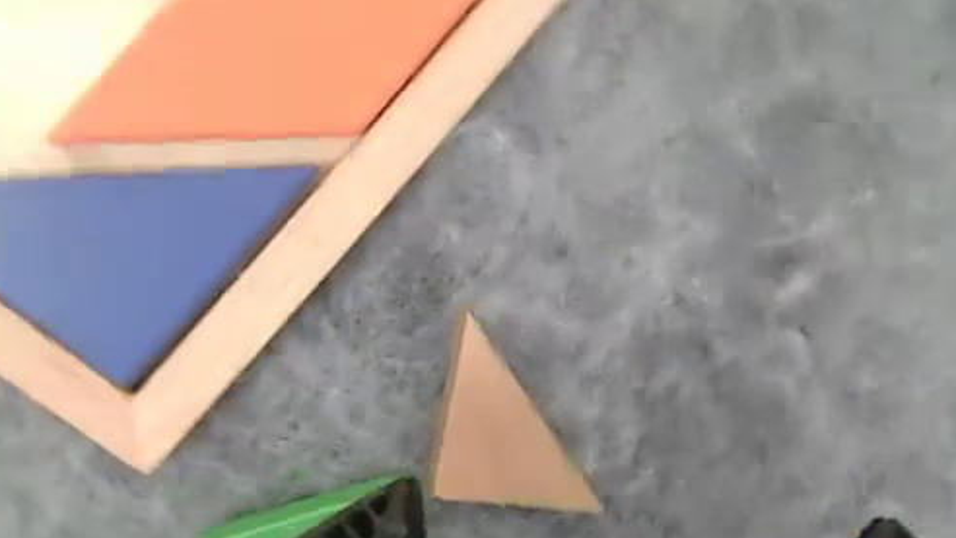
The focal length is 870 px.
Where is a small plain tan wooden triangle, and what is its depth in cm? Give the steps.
Position in the image: (502, 457)
Endpoints: (431, 482), (535, 410)
Apparent size = √((535 - 431)² + (482 - 410)²) = 126 px
True size ≈ 2.4 cm
Depth = focal length × true size / apparent size = 870 × 2.4 / 126 = 16.6 cm
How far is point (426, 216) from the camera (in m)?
0.161
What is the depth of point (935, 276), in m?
0.192
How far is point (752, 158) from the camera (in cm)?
17.6
